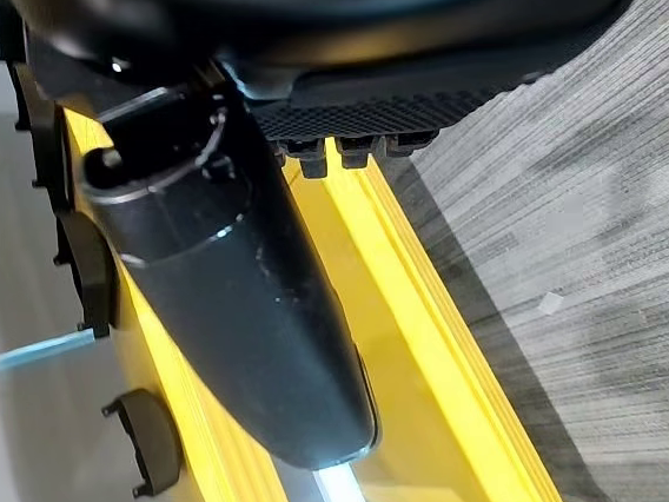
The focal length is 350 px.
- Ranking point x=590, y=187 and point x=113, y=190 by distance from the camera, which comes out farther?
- Point x=590, y=187.
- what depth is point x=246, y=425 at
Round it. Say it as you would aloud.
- Eight centimetres.
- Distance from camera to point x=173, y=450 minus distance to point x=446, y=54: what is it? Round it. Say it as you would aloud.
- Thirty-six centimetres.
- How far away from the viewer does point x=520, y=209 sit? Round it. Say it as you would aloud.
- Sixty-nine centimetres.
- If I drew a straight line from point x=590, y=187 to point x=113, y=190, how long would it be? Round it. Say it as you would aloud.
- Seventy-two centimetres.
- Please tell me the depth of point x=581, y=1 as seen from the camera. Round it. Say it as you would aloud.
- Four centimetres.
